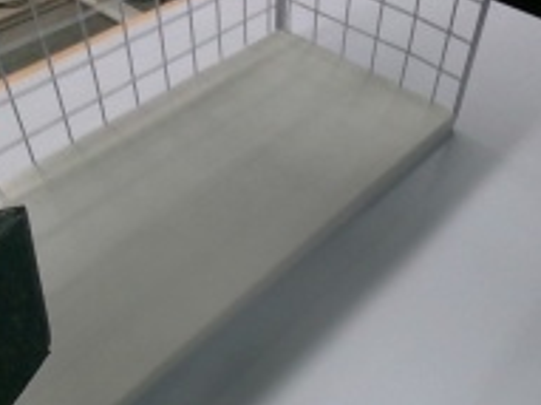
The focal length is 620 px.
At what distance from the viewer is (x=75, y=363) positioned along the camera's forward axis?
0.265 meters

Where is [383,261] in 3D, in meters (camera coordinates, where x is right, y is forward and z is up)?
(0.061, 0.328, -0.032)

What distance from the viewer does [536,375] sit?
28.0 centimetres

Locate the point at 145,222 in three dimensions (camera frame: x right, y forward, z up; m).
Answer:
(-0.065, 0.325, -0.011)

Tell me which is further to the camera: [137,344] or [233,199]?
[233,199]

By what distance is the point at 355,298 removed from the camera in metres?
0.310

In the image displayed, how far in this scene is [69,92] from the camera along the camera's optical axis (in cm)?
42.8

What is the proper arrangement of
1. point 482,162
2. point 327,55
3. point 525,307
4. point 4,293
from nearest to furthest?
1. point 4,293
2. point 525,307
3. point 482,162
4. point 327,55

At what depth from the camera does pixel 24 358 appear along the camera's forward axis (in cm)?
8.5

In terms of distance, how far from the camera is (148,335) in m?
0.276

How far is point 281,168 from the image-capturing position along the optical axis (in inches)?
14.04

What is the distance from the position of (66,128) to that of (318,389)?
209 millimetres

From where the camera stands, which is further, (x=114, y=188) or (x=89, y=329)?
(x=114, y=188)

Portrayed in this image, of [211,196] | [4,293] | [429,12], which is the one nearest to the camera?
[4,293]

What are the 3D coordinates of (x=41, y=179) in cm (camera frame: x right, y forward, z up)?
(-12.7, 34.6, 1.2)

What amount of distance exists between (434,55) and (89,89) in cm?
25.7

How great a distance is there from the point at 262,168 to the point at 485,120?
168mm

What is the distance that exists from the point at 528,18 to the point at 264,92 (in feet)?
0.855

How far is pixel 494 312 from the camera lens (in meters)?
0.305

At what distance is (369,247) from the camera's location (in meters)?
0.335

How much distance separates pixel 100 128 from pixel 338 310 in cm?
18.5

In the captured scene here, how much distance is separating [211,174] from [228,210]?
0.032 metres

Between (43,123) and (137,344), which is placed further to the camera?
(43,123)
